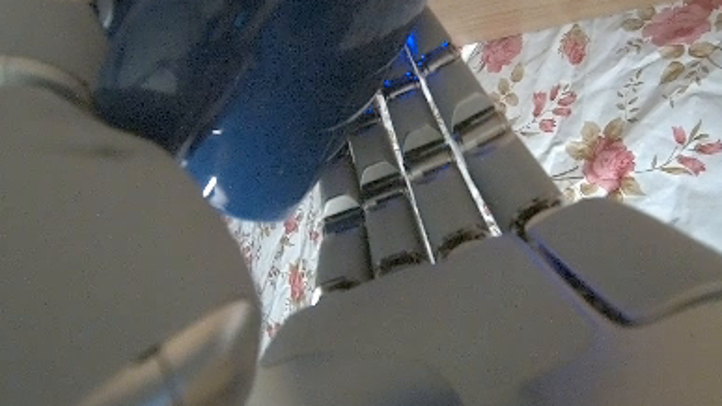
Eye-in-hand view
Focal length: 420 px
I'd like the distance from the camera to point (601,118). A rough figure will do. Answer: 47 centimeters from the camera.
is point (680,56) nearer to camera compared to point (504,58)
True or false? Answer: True
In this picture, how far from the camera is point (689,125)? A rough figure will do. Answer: It's 41 centimeters away.
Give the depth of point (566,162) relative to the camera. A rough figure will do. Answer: Depth: 49 centimeters.
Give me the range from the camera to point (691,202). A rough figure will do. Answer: Estimated at 41 centimeters.
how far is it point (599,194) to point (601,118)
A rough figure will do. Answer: roughly 8 centimeters
